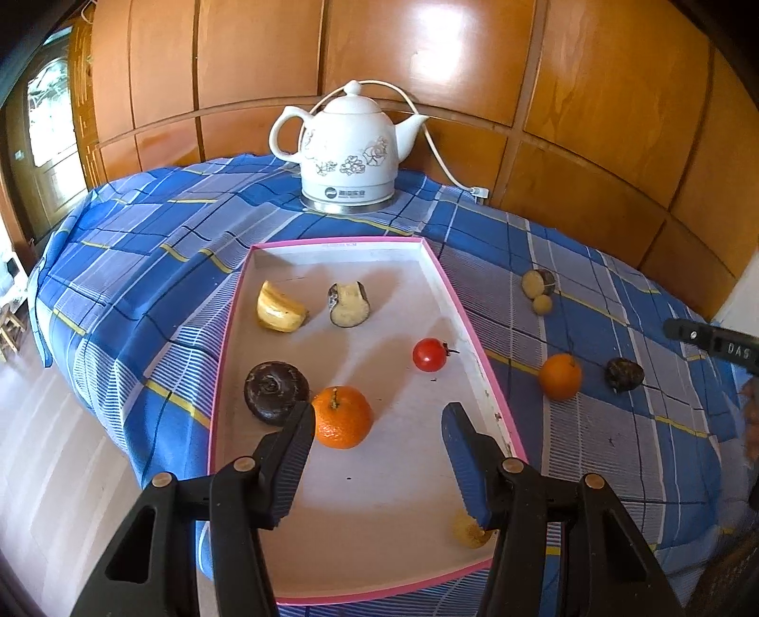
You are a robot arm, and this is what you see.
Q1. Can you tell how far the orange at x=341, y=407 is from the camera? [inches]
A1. I'd say 6.4 inches.

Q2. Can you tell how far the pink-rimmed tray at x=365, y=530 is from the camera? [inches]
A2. I'd say 5.7 inches.

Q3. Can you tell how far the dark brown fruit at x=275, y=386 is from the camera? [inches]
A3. I'd say 7.1 inches.

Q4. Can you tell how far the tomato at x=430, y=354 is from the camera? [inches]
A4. I'd say 8.3 inches.

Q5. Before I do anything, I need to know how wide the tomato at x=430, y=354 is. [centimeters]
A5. 2.7 centimeters, roughly.

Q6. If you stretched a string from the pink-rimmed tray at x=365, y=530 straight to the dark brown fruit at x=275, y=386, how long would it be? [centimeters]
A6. It comes to 10.7 centimeters.

